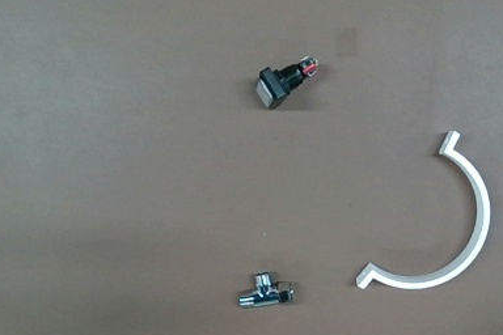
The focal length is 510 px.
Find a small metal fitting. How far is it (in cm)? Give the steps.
Pixel: (267, 293)
Edges: (263, 272), (266, 305)
Size in pixels = sqrt((266 - 263)**2 + (305 - 272)**2) = 33 px
True size ~ 3.7 cm
Depth = focal length * true size / size in pixels = 510 * 3.7 / 33 = 57.2 cm
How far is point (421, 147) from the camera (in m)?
0.550
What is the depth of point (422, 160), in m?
0.552
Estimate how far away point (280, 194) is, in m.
0.560
